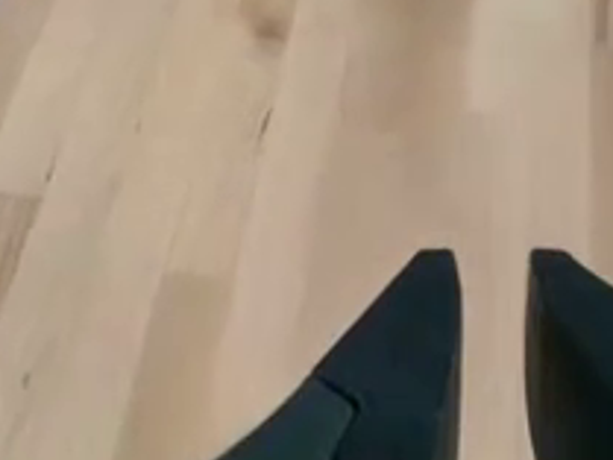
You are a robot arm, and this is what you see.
Operator: The spot at column 444, row 247 and the spot at column 561, row 440: which one is nearer to the camera? Answer in a sentence.
Robot: Between the spot at column 444, row 247 and the spot at column 561, row 440, the lens is nearest to the spot at column 561, row 440.
Operator: What's the distance to the spot at column 379, row 429 from the camera position? Answer in a sentence.
Robot: From the lens, the spot at column 379, row 429 is about 0.067 m away.
Operator: The spot at column 324, row 297 vs the spot at column 588, row 347: how much deeper into the scene is the first? Answer in a sentence.
Robot: Compared with the spot at column 588, row 347, the spot at column 324, row 297 is farther from the lens by 0.553 m.
Operator: Depth to the spot at column 218, row 42, please. Answer in a sentence.
Robot: The camera depth at the spot at column 218, row 42 is 0.736 m.
